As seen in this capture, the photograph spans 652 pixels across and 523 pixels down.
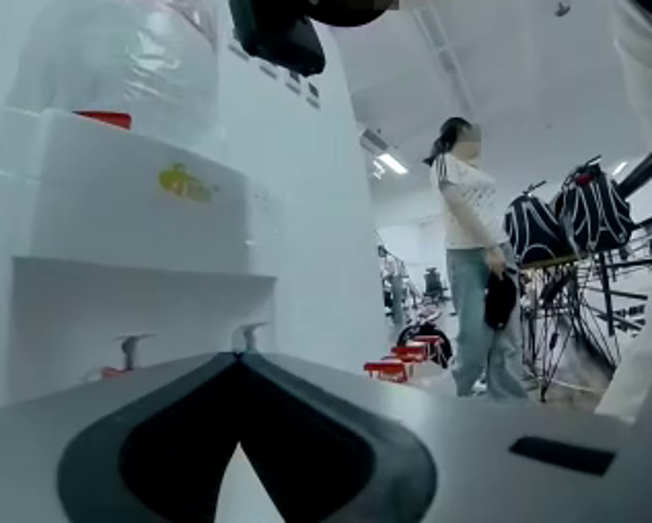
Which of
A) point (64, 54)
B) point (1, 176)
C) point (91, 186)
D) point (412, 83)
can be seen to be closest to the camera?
point (1, 176)

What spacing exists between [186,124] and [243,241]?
164 mm

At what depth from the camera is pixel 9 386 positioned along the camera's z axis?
0.12 metres

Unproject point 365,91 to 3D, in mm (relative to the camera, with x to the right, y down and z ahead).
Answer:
(695, -2538, 4350)

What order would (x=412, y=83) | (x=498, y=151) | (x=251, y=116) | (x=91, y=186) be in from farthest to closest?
1. (x=498, y=151)
2. (x=412, y=83)
3. (x=251, y=116)
4. (x=91, y=186)

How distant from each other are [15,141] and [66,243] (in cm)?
7.3

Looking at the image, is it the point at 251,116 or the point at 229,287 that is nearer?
the point at 229,287

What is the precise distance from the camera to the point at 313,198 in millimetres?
1009

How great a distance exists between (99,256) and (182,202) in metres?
0.08

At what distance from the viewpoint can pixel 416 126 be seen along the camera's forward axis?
5.35 meters

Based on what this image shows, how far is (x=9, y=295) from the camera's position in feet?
0.39

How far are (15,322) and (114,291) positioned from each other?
0.07 m

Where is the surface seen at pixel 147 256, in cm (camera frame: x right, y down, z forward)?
(-12.5, 0.0, 19.6)

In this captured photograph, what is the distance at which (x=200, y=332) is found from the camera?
0.25 meters

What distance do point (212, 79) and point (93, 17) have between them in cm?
17.6

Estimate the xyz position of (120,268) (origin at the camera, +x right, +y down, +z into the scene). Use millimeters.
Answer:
(-135, 10, 179)

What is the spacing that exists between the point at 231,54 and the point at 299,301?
0.73 meters

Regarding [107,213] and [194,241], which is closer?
[107,213]

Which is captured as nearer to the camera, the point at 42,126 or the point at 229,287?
the point at 42,126

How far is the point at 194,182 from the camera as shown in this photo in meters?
0.24

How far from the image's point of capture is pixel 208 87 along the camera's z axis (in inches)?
13.44

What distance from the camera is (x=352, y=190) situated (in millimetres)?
1334

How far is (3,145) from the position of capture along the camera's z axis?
109 millimetres
